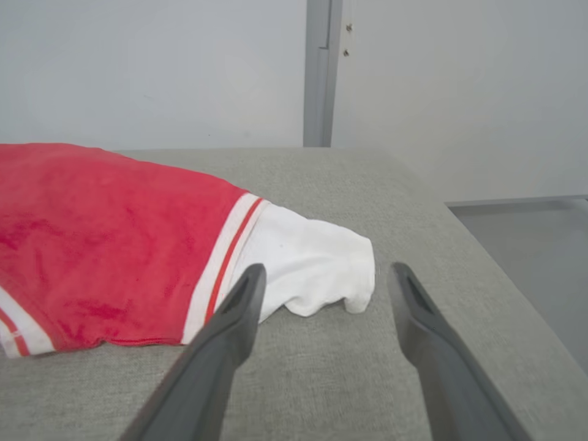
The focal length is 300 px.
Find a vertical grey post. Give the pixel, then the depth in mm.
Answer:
[318, 74], 548 mm

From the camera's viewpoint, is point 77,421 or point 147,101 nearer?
point 77,421

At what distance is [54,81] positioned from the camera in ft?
1.478

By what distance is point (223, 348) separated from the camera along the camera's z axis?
7.8cm

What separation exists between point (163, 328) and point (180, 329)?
0.034ft

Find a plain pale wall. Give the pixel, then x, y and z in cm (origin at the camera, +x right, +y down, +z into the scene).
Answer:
[113, 67], at (-26.5, -22.4, 45.6)

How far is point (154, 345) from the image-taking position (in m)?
0.183

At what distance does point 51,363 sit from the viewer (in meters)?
0.171

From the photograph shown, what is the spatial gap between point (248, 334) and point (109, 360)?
0.436 ft

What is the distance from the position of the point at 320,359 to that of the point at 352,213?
0.497ft

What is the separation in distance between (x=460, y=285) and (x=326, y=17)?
479mm

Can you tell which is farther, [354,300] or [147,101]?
[147,101]

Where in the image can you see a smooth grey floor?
[571,276]

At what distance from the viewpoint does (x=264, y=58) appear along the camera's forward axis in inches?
19.50

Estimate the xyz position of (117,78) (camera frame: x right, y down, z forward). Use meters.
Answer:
(-0.263, -0.213, 0.466)

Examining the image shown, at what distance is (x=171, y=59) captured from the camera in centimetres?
46.7

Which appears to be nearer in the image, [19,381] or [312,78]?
[19,381]

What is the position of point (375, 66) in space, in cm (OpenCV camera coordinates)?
(15.8, -30.1, 57.8)

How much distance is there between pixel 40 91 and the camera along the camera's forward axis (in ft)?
1.489

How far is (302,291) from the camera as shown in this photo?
0.651 ft
